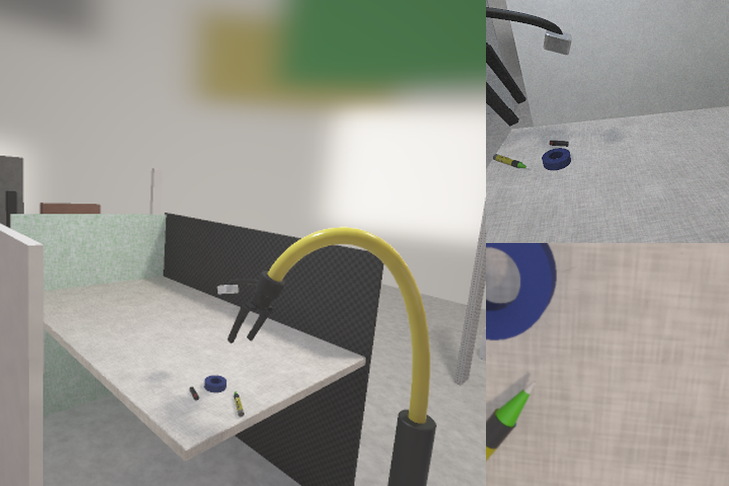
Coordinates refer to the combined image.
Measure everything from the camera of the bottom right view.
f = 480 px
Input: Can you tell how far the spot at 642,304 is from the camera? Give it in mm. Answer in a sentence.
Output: The estimated depth of the spot at 642,304 from the camera is 256 millimeters.
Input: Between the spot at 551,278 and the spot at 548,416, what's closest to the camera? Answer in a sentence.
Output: From the camera's viewpoint, the closer of the spot at 551,278 and the spot at 548,416 is the spot at 551,278.
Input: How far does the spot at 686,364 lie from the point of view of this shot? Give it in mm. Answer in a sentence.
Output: The z-distance from the camera to the spot at 686,364 is 266 millimeters.
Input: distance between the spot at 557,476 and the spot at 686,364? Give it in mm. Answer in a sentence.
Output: The spot at 557,476 and the spot at 686,364 are 105 millimeters apart.
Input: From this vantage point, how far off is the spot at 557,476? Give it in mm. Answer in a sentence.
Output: The range from the camera to the spot at 557,476 is 294 millimeters.
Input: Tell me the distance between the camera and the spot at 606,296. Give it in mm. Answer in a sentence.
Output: Along the camera's viewing axis, the spot at 606,296 is 255 millimeters out.
